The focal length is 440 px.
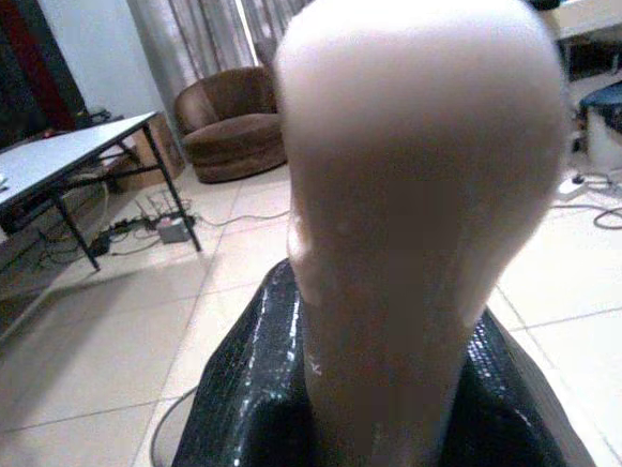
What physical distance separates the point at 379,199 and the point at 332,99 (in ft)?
0.05

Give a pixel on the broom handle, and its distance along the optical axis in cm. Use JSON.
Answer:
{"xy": [406, 189], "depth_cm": 5.6}

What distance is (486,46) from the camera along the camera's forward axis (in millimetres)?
56

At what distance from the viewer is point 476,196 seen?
0.06 m

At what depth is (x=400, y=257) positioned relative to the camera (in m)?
0.06

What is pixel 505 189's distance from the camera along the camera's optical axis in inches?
2.28

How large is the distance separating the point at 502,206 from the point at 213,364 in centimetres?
5.2

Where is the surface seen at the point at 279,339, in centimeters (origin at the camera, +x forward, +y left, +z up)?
(6.5, 0.5, -1.6)

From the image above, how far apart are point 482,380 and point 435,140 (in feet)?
0.12

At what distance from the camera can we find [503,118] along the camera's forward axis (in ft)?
0.18

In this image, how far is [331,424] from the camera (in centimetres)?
6.0

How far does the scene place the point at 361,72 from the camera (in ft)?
0.18

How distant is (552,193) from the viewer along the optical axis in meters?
0.07

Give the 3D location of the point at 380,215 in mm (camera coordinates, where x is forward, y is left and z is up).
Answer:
(58, -9, 2)

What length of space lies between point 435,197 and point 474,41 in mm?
21
